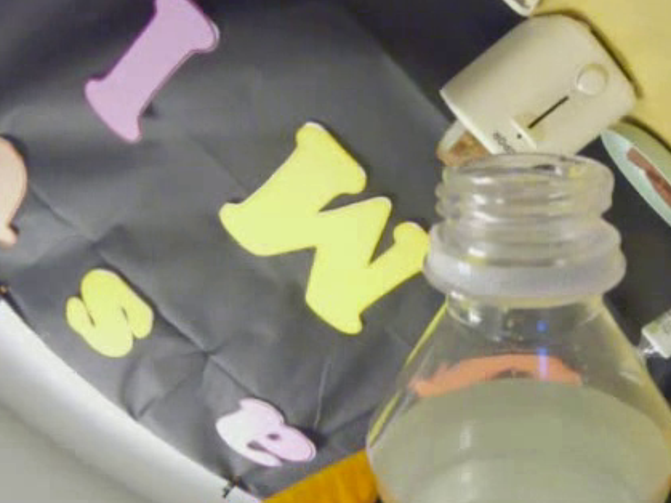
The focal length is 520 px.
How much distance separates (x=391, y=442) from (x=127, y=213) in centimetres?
106.5

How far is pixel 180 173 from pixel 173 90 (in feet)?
0.59

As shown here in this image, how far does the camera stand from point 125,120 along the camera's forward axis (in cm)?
95.2

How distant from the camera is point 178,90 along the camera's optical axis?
0.89 meters

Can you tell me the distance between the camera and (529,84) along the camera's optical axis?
43.4 cm

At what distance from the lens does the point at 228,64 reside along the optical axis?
0.84 metres

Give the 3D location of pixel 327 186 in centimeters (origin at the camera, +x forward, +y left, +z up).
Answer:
(89.5, 1.6, 12.6)

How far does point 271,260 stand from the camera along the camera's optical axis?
999 millimetres

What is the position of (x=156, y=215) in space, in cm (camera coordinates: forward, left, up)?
(102.5, 38.2, 7.5)

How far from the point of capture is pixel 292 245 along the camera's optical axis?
972 mm

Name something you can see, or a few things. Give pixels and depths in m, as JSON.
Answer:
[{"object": "bottle", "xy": [524, 414], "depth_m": 0.082}]

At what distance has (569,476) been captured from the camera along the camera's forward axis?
78 millimetres

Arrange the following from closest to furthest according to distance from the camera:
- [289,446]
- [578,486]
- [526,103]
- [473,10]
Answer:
[578,486] < [526,103] < [473,10] < [289,446]

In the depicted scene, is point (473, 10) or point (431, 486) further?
point (473, 10)

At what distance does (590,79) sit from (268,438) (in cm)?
114.6

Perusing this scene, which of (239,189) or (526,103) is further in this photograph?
(239,189)

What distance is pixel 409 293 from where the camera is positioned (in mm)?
949

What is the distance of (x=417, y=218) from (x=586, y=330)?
803 mm
